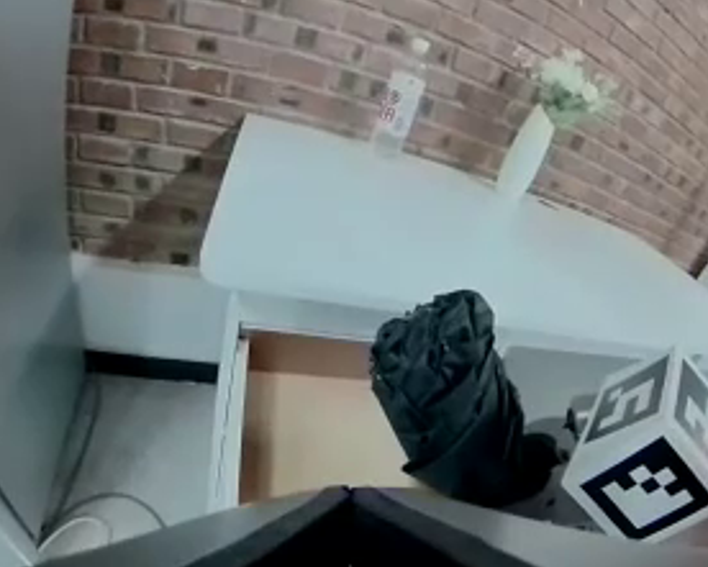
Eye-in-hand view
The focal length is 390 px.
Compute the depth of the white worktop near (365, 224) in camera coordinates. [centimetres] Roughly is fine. 42
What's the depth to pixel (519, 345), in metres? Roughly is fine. 0.39
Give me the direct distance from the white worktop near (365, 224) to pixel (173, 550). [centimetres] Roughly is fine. 38
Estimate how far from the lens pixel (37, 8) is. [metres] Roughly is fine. 0.39
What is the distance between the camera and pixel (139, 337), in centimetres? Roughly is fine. 92
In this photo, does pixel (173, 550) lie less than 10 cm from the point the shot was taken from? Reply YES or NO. YES
